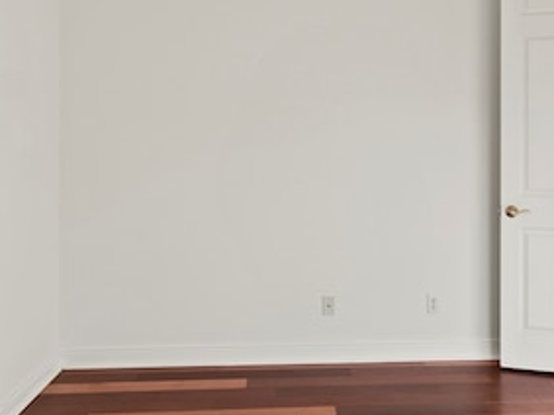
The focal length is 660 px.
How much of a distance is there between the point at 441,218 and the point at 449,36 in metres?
1.09

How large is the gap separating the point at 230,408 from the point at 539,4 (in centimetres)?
269

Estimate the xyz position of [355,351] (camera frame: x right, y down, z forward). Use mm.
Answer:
(471, 834, 3991)

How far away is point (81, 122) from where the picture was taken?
386 centimetres

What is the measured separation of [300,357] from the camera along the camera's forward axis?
398 cm

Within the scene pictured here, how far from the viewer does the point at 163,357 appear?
399 centimetres

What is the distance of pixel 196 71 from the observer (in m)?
3.84

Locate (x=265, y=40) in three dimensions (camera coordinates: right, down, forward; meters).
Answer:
(-0.06, -0.99, 3.83)

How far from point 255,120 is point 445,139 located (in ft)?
3.73

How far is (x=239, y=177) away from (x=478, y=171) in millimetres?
1428

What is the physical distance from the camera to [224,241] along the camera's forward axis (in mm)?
3936

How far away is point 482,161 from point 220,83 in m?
1.63

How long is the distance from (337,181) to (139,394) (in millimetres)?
1559

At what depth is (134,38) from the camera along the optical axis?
3814 mm

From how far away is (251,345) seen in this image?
3.99 meters

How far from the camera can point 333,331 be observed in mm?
3992

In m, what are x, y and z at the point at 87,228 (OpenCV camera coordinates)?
(-1.07, 0.10, 3.92)

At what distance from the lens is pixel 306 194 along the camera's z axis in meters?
3.92
